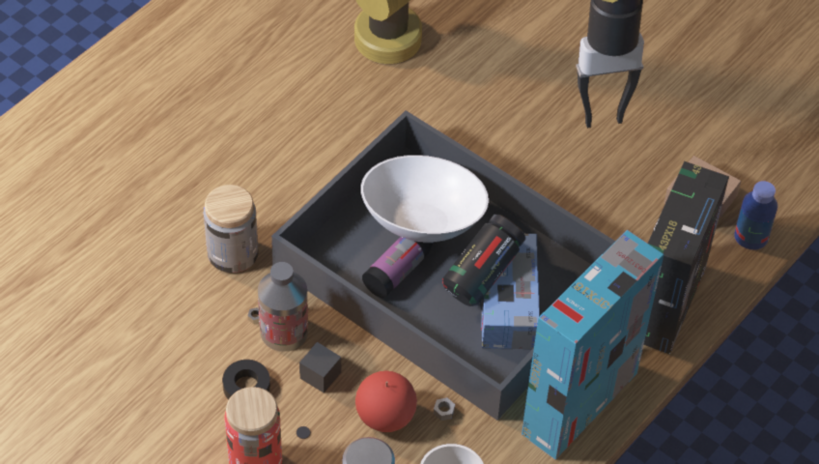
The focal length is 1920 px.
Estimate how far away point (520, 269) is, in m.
2.672
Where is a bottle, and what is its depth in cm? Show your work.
Position in the image: (395, 266)
Endpoints: (369, 290), (417, 241)
Size in the image = √((417 − 369)² + (290 − 241)²) = 69 px
True size ≈ 9.7 cm
Distance = focal length × true size ÷ size in the image = 1920 × 9.7 ÷ 69 = 269.9 cm
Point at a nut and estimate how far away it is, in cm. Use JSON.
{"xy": [443, 403], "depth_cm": 259.8}
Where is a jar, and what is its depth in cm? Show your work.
Position in the image: (484, 260)
Endpoints: (455, 298), (512, 223)
Size in the image = √((512 − 455)² + (298 − 223)²) = 94 px
True size ≈ 13.0 cm
Distance = focal length × true size ÷ size in the image = 1920 × 13.0 ÷ 94 = 265.5 cm
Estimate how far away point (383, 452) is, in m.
2.418
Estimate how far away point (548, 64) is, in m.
2.985
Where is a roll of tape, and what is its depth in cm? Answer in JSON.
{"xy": [244, 371], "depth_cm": 261.4}
